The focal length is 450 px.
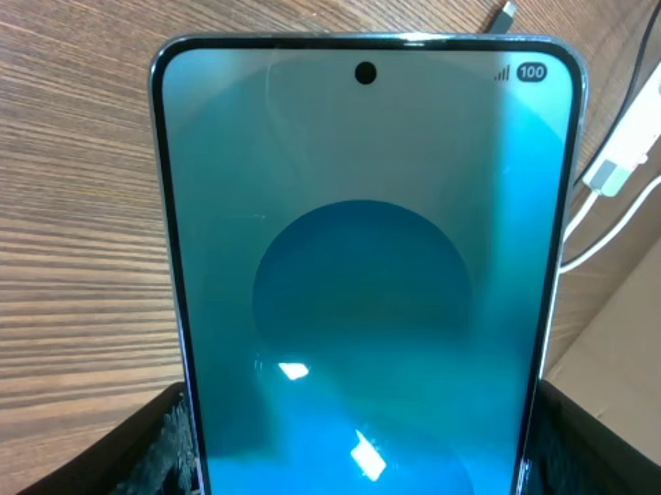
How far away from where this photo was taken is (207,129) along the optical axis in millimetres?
75

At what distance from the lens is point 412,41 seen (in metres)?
0.069

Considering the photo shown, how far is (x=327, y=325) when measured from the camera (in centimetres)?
8.4

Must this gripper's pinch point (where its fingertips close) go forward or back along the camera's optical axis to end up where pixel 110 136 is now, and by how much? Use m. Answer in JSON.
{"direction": "forward", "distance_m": 0.099}

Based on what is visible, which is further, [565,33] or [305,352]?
[565,33]

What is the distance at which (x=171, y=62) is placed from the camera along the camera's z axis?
7.3cm

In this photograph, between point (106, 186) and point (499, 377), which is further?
point (106, 186)

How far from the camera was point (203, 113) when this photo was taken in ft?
0.243

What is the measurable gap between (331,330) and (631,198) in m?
0.608

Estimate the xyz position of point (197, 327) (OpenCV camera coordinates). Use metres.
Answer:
(-0.025, 0.015, 0.085)

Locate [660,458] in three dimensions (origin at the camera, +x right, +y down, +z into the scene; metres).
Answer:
(0.560, 0.359, 0.713)

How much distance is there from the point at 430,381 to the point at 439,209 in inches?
1.37

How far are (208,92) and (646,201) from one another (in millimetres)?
685

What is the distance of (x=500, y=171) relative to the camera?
0.073 m

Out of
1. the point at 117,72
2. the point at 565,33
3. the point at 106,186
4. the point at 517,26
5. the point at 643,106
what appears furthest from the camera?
the point at 643,106

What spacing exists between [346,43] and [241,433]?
0.076 meters

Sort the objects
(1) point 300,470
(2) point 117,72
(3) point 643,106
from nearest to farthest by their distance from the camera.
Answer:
(1) point 300,470
(2) point 117,72
(3) point 643,106

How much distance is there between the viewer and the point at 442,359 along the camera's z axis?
85 mm

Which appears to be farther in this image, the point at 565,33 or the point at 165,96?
the point at 565,33

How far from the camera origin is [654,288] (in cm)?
73.3

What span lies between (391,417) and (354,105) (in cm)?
6.1

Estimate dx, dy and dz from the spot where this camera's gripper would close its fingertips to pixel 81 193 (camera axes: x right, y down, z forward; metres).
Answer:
(-0.113, -0.058, 0.106)

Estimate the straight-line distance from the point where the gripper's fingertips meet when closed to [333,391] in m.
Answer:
0.010

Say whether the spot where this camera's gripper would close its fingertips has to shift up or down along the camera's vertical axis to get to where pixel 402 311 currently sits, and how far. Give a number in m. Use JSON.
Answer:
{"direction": "up", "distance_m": 0.022}

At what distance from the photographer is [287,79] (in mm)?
72

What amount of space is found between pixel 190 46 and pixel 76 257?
179 mm

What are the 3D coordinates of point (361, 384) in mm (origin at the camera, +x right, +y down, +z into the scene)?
(6, 27, 88)
